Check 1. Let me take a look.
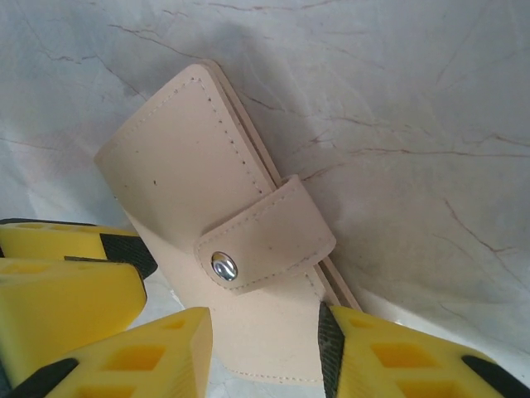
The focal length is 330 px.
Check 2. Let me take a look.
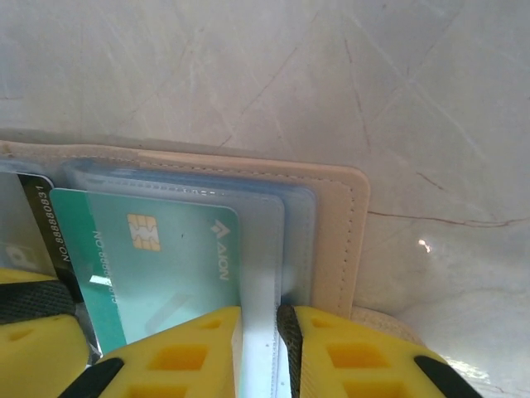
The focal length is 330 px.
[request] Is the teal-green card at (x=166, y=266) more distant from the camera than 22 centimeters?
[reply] Nope.
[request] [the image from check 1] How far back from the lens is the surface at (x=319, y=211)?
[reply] Approximately 9.0 centimeters.
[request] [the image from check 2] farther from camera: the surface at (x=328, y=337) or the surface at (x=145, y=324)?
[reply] The surface at (x=145, y=324).
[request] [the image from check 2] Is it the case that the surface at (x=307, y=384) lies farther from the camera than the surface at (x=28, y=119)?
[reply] Nope.
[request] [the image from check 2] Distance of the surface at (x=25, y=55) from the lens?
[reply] Approximately 8.4 centimeters.
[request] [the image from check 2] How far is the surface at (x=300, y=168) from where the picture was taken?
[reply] Approximately 7.6 centimeters.
